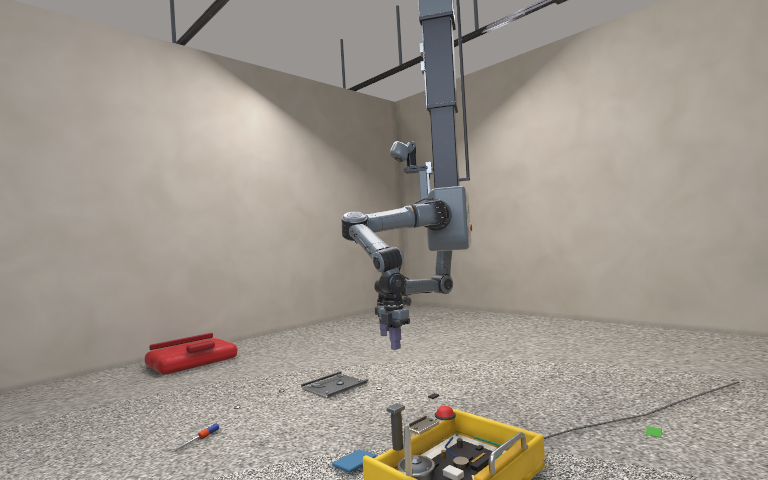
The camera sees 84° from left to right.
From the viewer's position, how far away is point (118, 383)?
2.588 metres

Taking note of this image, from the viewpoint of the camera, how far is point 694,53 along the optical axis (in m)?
2.978

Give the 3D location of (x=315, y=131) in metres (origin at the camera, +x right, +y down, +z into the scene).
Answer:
(-0.679, -1.075, 4.214)

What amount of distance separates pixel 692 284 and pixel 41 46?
184.52 inches

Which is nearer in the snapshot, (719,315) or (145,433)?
(145,433)

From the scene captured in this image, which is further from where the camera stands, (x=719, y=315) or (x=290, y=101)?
(x=290, y=101)

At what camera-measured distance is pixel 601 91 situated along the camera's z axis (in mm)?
3419

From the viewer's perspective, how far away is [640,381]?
6.954 ft

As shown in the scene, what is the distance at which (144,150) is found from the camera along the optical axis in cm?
313.0

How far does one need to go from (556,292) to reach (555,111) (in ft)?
5.180

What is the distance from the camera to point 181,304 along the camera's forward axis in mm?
3268

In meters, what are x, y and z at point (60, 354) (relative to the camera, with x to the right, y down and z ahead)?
(-2.083, 0.737, 2.738)

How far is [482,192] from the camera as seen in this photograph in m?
4.241

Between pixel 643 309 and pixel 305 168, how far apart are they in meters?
3.131

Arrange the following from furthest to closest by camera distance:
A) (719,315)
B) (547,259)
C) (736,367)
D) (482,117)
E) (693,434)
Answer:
(482,117)
(547,259)
(719,315)
(736,367)
(693,434)

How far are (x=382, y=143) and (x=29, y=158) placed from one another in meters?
3.169

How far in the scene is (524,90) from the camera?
388.2 cm

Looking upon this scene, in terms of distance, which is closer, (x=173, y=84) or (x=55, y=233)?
(x=55, y=233)

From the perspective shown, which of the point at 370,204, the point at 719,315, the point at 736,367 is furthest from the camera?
the point at 370,204

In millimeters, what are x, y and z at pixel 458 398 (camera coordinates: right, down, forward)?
(357, 759, 2037)

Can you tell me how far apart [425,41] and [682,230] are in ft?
7.964

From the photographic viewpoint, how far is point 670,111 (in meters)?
3.093

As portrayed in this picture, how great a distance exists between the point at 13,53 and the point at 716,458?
406.3 cm
